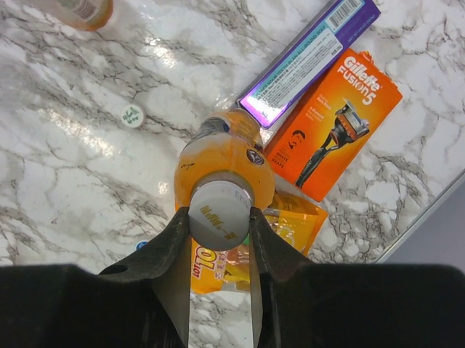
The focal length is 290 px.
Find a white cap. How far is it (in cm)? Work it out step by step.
Location: (220, 204)
Endpoints: (215, 250), (223, 180)
Apparent size = √((223 - 215)² + (250 - 180)²) = 70 px
Actual size ≈ 3.5 cm
Distance = focal length × actual size / apparent size = 290 × 3.5 / 70 = 14.5 cm
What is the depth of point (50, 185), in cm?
37.5
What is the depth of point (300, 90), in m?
0.334
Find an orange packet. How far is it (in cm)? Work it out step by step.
Location: (336, 116)
Endpoints: (287, 179), (375, 67)
Apparent size = √((375 - 287)² + (179 - 67)²) = 142 px
Actual size ≈ 17.8 cm
Distance = focal length × actual size / apparent size = 290 × 17.8 / 142 = 36.4 cm
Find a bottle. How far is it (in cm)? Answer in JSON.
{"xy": [223, 175], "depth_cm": 15.2}
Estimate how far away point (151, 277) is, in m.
0.064
